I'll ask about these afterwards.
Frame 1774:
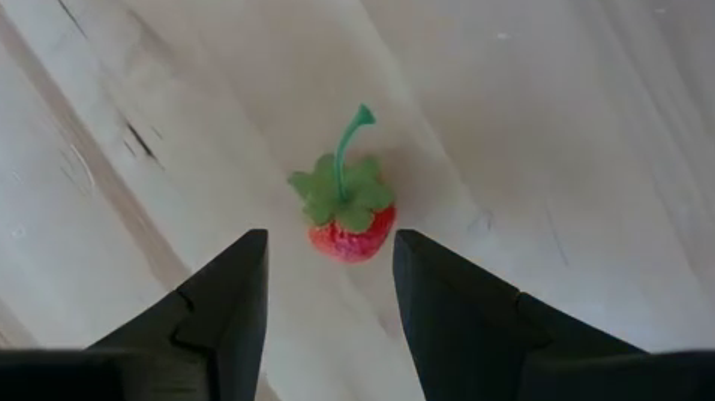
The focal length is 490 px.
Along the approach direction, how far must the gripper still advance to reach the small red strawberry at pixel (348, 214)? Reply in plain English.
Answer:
About 26 millimetres.
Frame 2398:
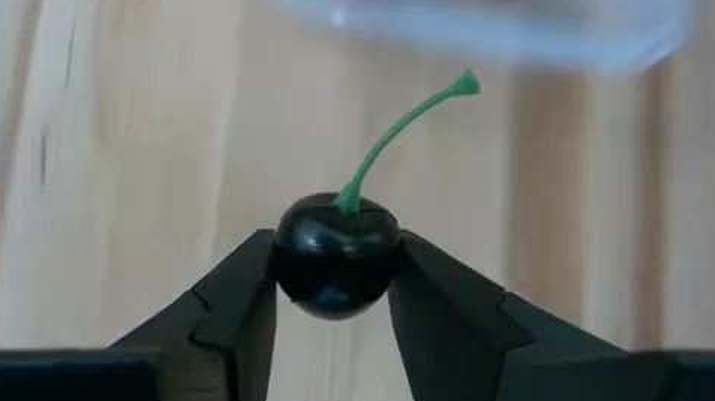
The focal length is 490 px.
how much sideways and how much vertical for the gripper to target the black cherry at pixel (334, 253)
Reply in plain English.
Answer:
Adjust 3 millimetres to the left and 10 millimetres up.
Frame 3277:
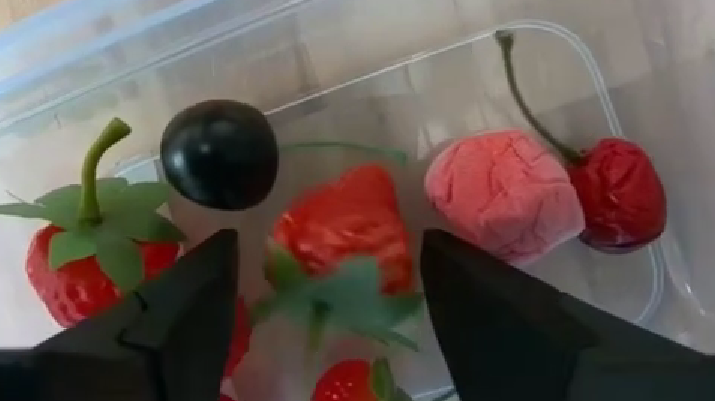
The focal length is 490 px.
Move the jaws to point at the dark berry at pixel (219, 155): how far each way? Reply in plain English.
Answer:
Move 25 millimetres to the left and 25 millimetres up to align with the dark berry at pixel (219, 155).
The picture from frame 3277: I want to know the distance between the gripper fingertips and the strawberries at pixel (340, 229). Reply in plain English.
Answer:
That's about 13 millimetres.
